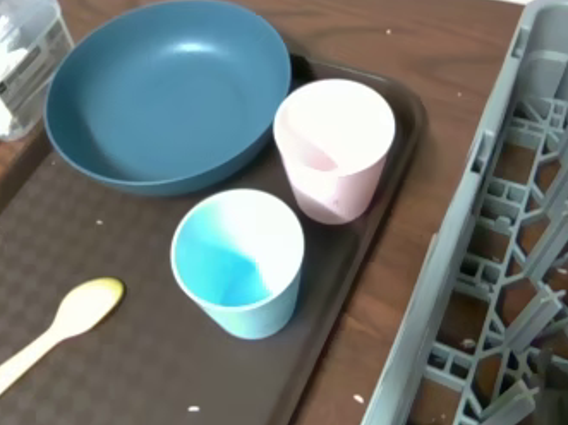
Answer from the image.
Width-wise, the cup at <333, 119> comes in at 2.8in.
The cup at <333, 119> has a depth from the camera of 14.9in.
